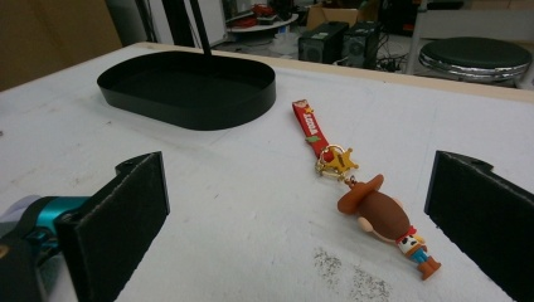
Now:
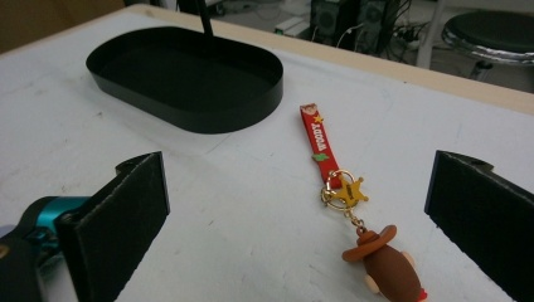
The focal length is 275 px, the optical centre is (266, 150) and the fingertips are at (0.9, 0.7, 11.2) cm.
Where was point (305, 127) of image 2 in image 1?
[297, 118]
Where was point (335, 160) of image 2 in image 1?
[326, 140]
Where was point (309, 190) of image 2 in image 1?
[304, 165]
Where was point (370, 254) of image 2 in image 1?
[361, 200]
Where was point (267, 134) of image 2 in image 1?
[264, 126]
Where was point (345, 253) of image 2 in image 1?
[339, 202]
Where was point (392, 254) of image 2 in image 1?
[381, 197]
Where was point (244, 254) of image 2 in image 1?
[249, 218]
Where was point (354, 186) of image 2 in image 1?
[345, 156]
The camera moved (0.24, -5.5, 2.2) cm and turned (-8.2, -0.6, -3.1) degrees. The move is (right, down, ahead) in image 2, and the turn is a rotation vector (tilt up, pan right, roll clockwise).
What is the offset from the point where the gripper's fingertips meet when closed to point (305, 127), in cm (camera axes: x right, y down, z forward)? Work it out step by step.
Match in image 1: (297, 118)
Lens distortion: small
With the camera's turn undone = (297, 118) rotated by (8.2, 0.6, 3.1) degrees = (304, 79)
Shift in y = 79 - 127 = -48 px
Pixels from centre = 79 - 150 = -71 px
Depth = (focal length × move down - pixels from centre × move ahead) / shift = (275 × (-5.5) - (-71) × 2.2) / (-48) = (-1512.5 - (-156.2)) / (-48) = -1356.3 / (-48) = 28.3 cm
Right of the camera = (x - centre x) × depth / focal length = (305 - 266) × 28.3 / 275 = 4.0 cm
Down from the camera = (y - centre y) × depth / focal length = (127 - 150) × 28.3 / 275 = -2.4 cm
From the fingertips = (right, down, depth) - fingertips = (4.0, -2.4, 28.3) - (0.9, 0.7, 11.2) = (3.1, -3.1, 17.1) cm
Between the fingers? no
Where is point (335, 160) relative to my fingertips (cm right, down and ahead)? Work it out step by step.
Match in image 1: (326, 140)
Lens distortion: small
With the camera's turn undone = (326, 140) rotated by (8.2, 0.6, 3.1) degrees = (331, 103)
Shift in y = 103 - 160 = -57 px
Pixels from centre = 103 - 150 = -47 px
Depth = (focal length × move down - pixels from centre × move ahead) / shift = (275 × (-5.5) - (-47) × 2.2) / (-57) = (-1512.5 - (-103.4)) / (-57) = -1409.1 / (-57) = 24.7 cm
Right of the camera = (x - centre x) × depth / focal length = (335 - 266) × 24.7 / 275 = 6.2 cm
Down from the camera = (y - centre y) × depth / focal length = (160 - 150) × 24.7 / 275 = 0.9 cm
From the fingertips = (right, down, depth) - fingertips = (6.2, 0.9, 24.7) - (0.9, 0.7, 11.2) = (5.3, 0.2, 13.5) cm
Between the fingers? no
